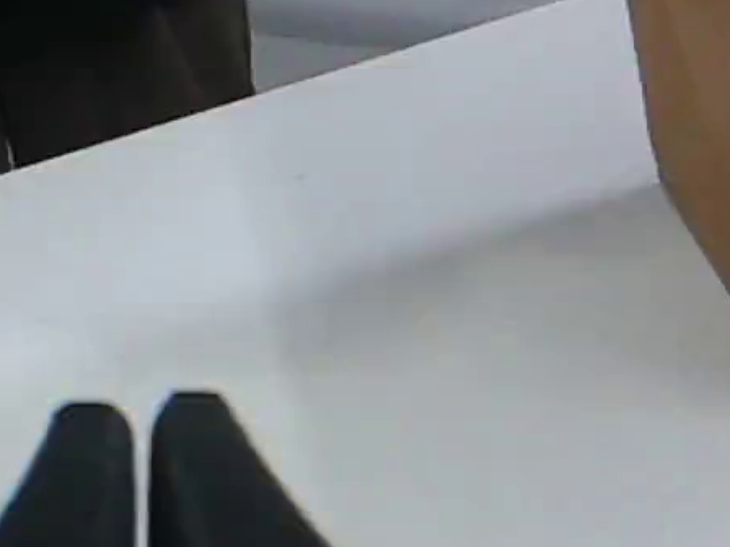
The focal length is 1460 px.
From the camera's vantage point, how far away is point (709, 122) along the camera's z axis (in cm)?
42.9

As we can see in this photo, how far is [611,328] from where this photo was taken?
0.48 meters

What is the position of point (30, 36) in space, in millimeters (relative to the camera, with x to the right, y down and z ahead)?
(-197, -140, 850)

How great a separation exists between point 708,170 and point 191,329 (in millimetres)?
187

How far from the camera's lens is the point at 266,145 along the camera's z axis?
2.111 ft

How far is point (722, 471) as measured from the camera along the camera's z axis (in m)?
0.42

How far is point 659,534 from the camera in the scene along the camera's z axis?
0.40 m

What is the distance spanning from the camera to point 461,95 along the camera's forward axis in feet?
2.10

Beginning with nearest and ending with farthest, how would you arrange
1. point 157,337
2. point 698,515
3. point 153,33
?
point 698,515 → point 157,337 → point 153,33

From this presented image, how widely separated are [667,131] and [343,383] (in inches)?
5.21

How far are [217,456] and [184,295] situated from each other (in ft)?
1.49

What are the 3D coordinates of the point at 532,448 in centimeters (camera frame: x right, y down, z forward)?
(4.6, 4.9, 44.0)

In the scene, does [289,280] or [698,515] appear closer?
[698,515]

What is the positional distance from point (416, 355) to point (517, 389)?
0.04m

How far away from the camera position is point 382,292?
526 millimetres

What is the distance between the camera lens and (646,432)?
43.5 cm

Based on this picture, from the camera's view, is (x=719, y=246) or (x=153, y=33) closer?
(x=719, y=246)

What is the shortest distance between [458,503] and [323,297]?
0.411 feet

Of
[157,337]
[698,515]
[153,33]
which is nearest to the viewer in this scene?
[698,515]

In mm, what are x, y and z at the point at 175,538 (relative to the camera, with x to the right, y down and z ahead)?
(-12, 17, 96)

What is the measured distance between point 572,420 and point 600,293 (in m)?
0.06

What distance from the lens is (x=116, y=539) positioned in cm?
9.3
